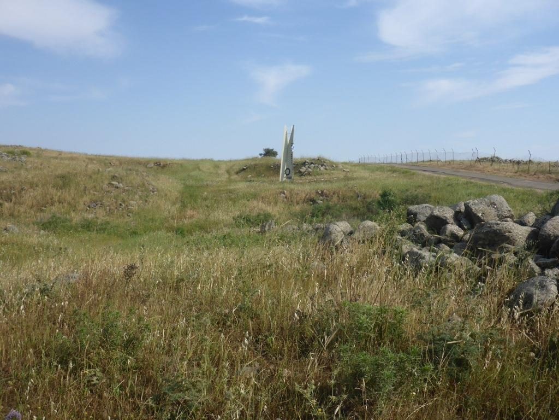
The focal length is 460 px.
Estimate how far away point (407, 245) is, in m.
6.656
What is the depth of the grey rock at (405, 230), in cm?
809.4
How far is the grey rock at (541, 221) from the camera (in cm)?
728.1
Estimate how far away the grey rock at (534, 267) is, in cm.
557.4
